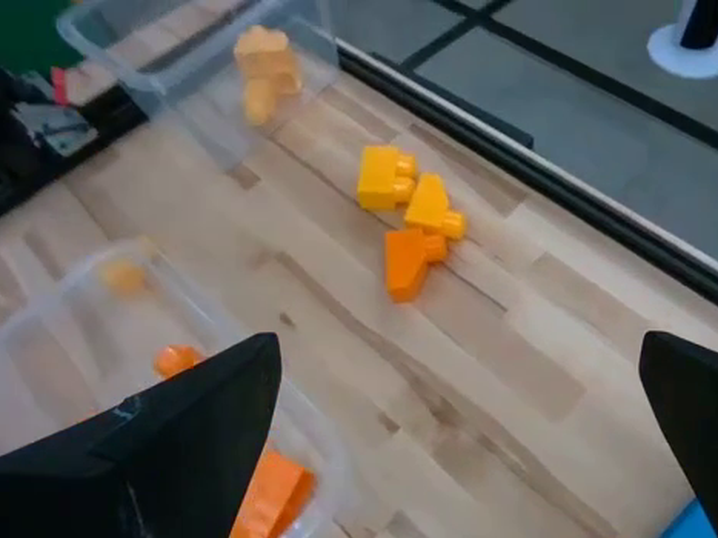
Once the image is turned upside down by a half-turn rotation, is the blue block located at [689, 529] on the left or right of the orange block located at [415, 248]? -> Left
Would the horizontal pixel coordinate of the centre be larger than that of the blue block located at [689, 529]? -> No
With y measured upward from the image's bottom edge, which of the orange block located at [415, 248] or the blue block located at [689, 529] comes first when sorting by y descending? -> The orange block
